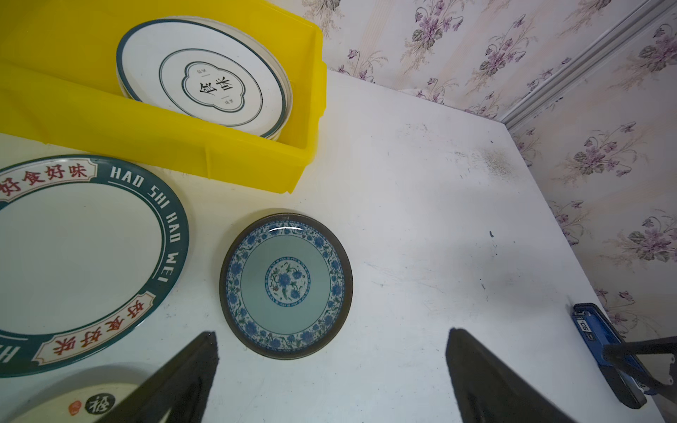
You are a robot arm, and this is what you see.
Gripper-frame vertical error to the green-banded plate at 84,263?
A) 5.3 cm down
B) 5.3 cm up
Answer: A)
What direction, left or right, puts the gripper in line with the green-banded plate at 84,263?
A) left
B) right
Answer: A)
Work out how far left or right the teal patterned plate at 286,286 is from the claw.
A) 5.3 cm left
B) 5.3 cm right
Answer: A)
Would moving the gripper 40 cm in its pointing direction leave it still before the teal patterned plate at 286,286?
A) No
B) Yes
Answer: A)
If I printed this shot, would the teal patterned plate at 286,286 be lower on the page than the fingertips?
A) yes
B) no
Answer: B)
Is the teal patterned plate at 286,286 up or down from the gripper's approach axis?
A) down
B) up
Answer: A)
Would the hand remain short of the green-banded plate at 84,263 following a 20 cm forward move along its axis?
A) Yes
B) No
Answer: B)
